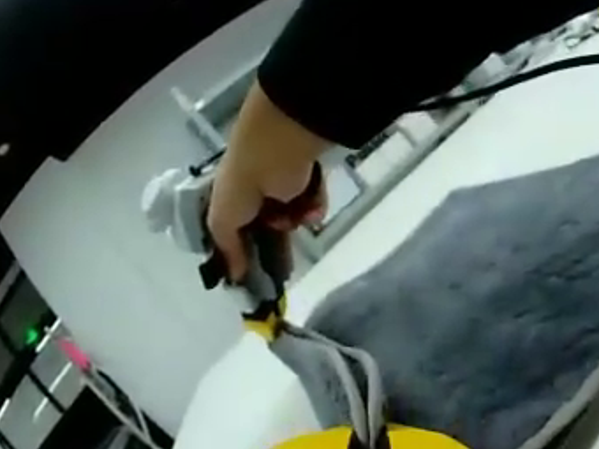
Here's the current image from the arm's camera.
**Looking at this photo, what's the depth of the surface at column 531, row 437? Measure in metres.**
0.108

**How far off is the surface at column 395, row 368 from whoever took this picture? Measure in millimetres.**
240

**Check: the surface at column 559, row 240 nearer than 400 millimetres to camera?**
yes

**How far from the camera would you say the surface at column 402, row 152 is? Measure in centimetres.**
256.6

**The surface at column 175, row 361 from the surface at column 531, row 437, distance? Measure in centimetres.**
266.3

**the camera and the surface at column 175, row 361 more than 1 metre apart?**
yes

